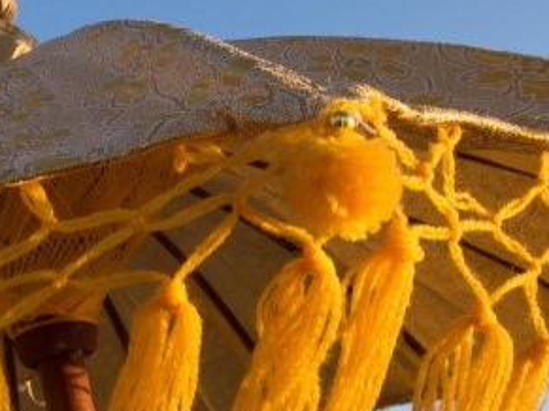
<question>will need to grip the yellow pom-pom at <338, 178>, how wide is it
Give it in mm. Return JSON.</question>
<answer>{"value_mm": 55}</answer>
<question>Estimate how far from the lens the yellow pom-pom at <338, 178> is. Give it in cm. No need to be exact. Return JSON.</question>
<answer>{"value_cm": 51}</answer>
